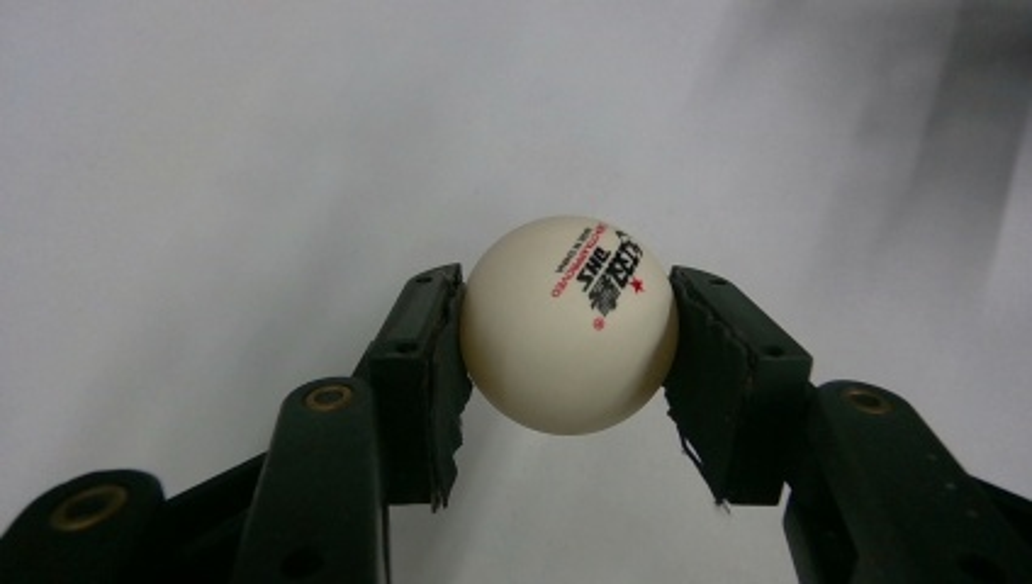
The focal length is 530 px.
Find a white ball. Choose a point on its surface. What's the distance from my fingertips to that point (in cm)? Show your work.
Where the fingertips would meet: at (564, 322), depth ~ 11.2 cm
White ball: at (568, 327), depth ~ 7.5 cm
Ahead = object depth - fingertip depth = 7.5 - 11.2 = -3.7 cm
Right of the fingertips ~ -0.3 cm
Down from the fingertips ~ -0.2 cm
Straight-line distance = sqrt(ahead**2 + right**2 + down**2) = sqrt((-3.7)**2 + (-0.3)**2 + (-0.2)**2) = 3.7 cm
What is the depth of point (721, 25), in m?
0.215
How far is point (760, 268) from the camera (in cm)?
19.2
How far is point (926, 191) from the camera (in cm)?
20.6
